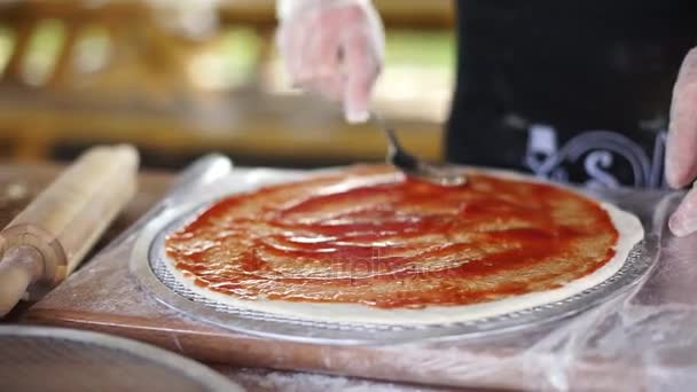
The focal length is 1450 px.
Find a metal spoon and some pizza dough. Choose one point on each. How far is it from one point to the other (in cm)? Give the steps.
Metal spoon: pixel (416, 163), depth ≈ 115.5 cm
Pizza dough: pixel (399, 248), depth ≈ 97.9 cm
Difference across the image ≈ 6.4 cm
Depth difference = 115.5 - 97.9 = 17.6 cm
Straight-line distance = √(difference across the image² + depth difference²) = √(6.4² + 17.6²) = 18.7 cm
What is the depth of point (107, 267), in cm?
97.7
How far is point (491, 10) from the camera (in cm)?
125.7
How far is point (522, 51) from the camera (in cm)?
124.9
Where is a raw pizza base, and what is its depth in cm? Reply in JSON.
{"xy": [440, 313], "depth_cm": 87.0}
